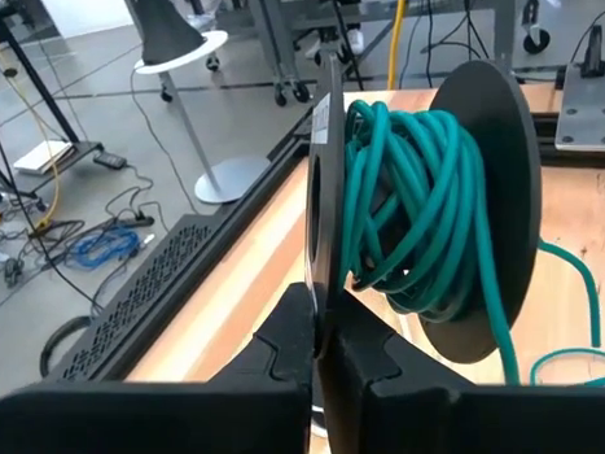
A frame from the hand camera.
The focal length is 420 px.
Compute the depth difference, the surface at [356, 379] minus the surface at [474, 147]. -4.7 cm
